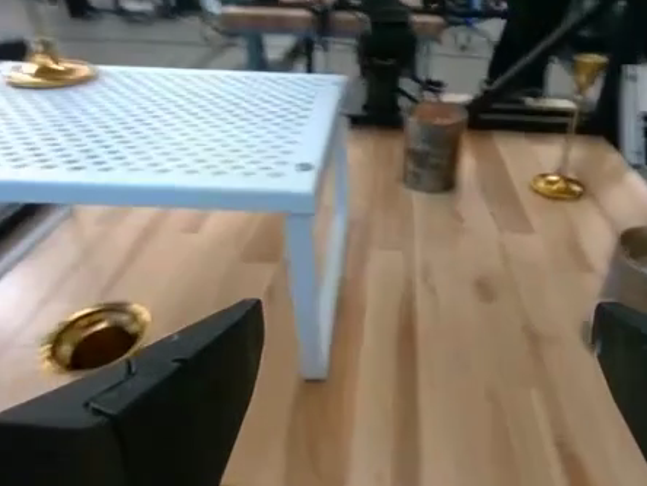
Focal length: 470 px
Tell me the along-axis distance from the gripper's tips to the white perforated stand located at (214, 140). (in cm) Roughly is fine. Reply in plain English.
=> For the fingertips to be even with the white perforated stand located at (214, 140), the arm must advance 20 cm.
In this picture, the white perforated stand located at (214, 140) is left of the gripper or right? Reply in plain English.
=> The white perforated stand located at (214, 140) is positioned to the gripper's left.
